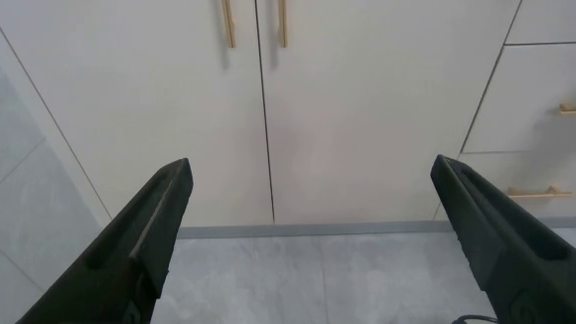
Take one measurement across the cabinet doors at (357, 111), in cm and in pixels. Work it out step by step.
True size ≈ 41.1 cm
Edges: (267, 111), (474, 111)
Size in the image = 474 - 267 = 207 px
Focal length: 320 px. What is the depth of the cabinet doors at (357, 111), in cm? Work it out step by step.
Depth = focal length × true size / size in the image = 320 × 41.1 / 207 = 63.5 cm
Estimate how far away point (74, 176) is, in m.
0.686
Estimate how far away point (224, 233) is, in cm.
93.5
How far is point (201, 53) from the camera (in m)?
0.531
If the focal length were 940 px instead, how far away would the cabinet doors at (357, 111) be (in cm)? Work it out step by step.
Depth = focal length × true size / size in the image = 940 × 41.1 / 207 = 186.6 cm
